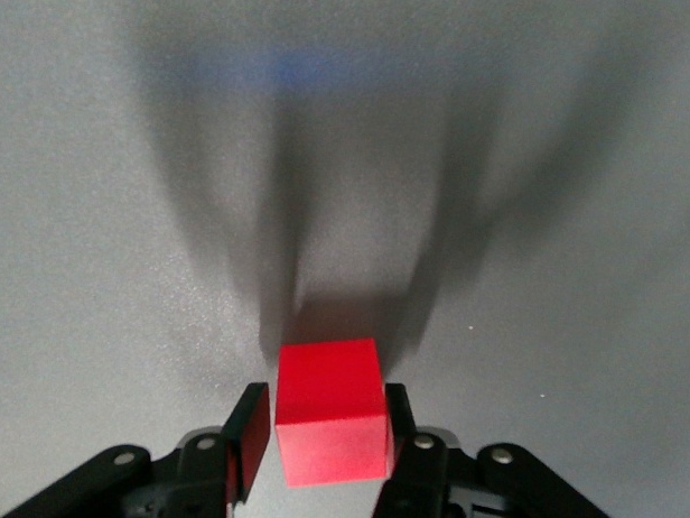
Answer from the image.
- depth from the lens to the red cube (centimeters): 13
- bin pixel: no bin in view
